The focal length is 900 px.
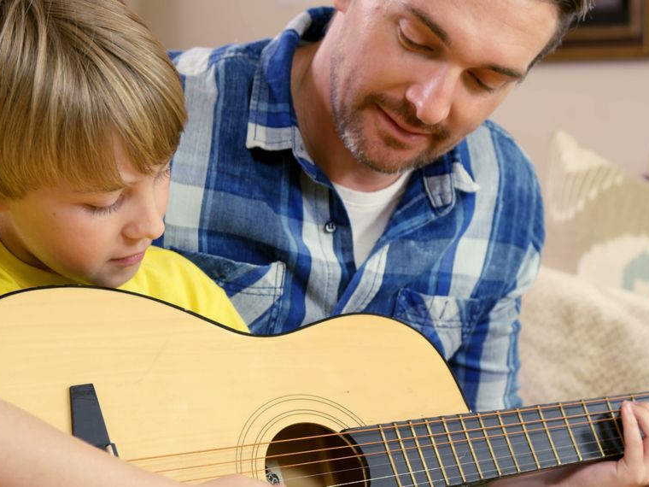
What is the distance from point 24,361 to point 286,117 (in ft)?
1.99

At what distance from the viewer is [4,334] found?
855 mm

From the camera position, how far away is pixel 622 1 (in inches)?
131

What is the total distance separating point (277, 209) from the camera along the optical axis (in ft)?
4.32

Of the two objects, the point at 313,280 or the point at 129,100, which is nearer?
the point at 129,100

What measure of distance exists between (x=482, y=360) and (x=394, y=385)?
1.55 ft

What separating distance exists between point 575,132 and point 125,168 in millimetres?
2837

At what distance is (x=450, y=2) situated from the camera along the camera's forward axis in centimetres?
115

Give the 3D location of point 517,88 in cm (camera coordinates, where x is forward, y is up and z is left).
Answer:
(359, 62, -77)

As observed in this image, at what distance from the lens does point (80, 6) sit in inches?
36.4

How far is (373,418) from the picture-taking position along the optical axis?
3.34 feet

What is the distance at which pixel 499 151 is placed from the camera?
5.03ft

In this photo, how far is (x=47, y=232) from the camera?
92 cm

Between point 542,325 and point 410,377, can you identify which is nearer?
point 410,377

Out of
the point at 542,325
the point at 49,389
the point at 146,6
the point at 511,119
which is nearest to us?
the point at 49,389

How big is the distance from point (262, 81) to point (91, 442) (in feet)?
2.31

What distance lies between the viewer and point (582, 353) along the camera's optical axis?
1512 mm

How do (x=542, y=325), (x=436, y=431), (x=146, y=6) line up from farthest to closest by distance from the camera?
(x=146, y=6), (x=542, y=325), (x=436, y=431)

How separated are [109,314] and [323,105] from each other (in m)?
0.59

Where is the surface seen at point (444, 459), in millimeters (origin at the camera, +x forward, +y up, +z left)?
(1010, -243, -135)

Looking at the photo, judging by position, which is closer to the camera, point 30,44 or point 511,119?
point 30,44

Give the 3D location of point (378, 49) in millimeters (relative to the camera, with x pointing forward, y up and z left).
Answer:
(1232, 266, -74)

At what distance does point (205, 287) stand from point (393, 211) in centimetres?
39
